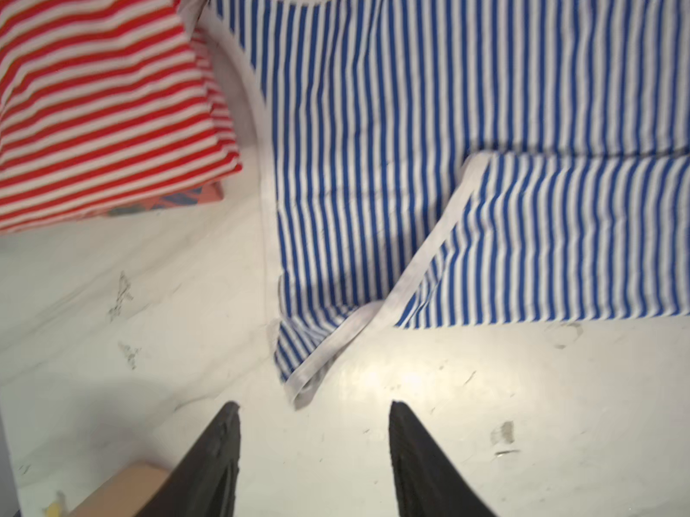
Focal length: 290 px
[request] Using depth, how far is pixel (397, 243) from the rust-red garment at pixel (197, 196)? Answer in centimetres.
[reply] ~16.0 centimetres
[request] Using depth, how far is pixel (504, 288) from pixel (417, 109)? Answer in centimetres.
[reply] ~14.0 centimetres
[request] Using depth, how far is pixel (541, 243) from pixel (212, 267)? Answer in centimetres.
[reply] ~25.8 centimetres
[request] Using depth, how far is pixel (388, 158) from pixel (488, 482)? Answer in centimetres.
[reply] ~25.9 centimetres
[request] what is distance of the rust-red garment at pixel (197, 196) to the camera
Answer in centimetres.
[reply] ~21.8 centimetres
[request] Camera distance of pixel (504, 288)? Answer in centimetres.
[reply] ~23.0 centimetres
